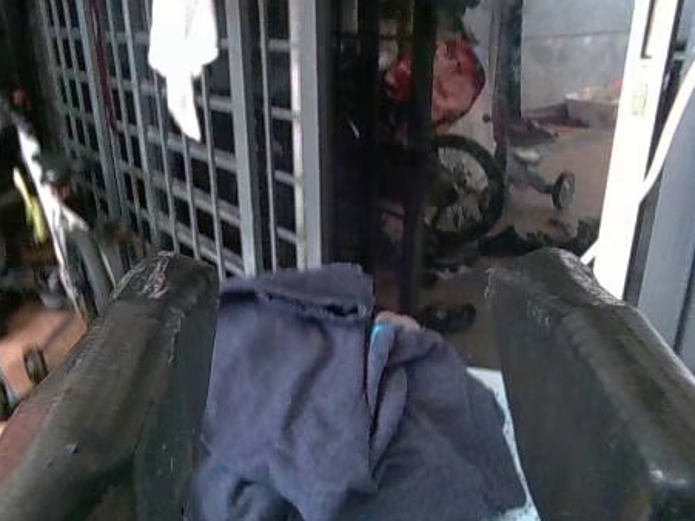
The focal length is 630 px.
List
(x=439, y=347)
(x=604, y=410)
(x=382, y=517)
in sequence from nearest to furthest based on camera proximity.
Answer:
(x=604, y=410)
(x=382, y=517)
(x=439, y=347)

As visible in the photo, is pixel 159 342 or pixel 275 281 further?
pixel 275 281

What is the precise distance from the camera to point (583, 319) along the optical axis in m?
0.077

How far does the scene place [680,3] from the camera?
675 mm

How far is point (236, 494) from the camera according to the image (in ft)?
0.964

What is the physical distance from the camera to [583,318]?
3.05 inches

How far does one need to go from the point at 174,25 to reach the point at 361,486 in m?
1.293

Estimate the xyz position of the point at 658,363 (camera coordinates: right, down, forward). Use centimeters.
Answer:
(3.3, 1.1, 7.0)

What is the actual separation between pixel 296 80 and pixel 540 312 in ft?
3.745

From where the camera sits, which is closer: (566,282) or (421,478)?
(566,282)

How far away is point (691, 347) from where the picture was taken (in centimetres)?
75.3

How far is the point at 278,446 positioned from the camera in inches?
11.62

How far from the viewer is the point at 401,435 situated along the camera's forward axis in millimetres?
308

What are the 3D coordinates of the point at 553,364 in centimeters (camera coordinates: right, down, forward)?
(2.5, 1.3, 7.9)

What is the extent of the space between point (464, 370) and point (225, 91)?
1098 millimetres

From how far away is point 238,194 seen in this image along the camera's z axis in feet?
4.451

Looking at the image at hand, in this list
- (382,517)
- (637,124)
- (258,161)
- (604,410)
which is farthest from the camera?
(258,161)

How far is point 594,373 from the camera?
2.79 inches

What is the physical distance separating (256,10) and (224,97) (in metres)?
0.222

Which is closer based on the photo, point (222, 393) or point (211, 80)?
point (222, 393)

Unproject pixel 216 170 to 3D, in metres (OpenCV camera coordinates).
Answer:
(-0.309, -0.214, 1.444)

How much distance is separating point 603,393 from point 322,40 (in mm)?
1103

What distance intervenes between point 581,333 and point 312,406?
0.827 ft
